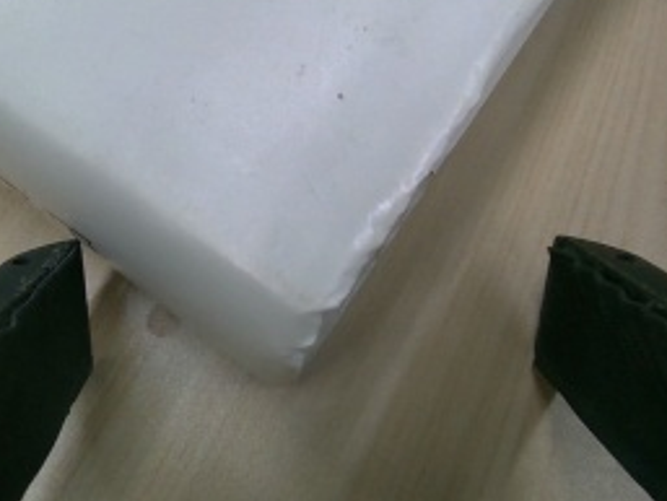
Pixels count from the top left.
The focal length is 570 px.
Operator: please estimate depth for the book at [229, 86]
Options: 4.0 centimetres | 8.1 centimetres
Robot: 8.1 centimetres
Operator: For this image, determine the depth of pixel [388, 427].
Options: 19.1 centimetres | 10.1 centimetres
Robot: 10.1 centimetres
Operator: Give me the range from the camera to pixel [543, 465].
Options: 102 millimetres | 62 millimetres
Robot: 102 millimetres
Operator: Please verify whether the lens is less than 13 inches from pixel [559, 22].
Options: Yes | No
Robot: Yes
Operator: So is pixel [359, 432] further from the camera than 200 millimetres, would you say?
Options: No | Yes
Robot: No
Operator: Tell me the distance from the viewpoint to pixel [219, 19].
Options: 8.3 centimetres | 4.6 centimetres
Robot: 8.3 centimetres
